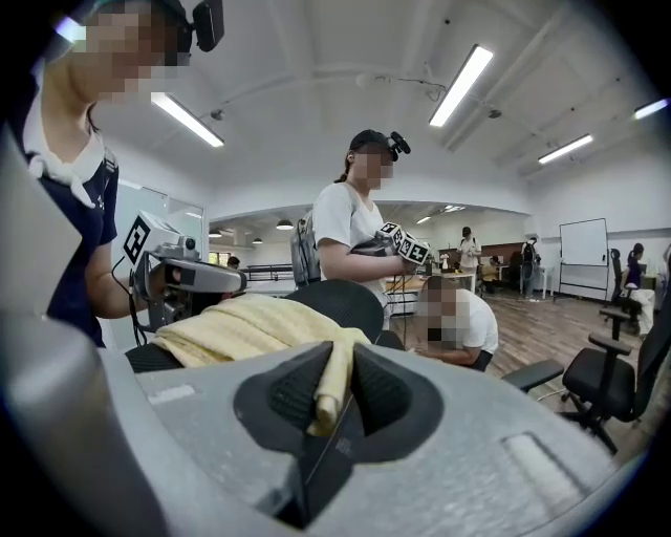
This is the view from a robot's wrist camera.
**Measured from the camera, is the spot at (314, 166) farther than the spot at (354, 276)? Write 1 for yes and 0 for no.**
1

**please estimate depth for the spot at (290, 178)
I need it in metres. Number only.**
3.07

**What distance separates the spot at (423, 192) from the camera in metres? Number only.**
2.96

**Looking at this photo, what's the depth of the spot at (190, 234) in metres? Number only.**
2.78

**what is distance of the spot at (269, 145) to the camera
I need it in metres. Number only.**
3.02

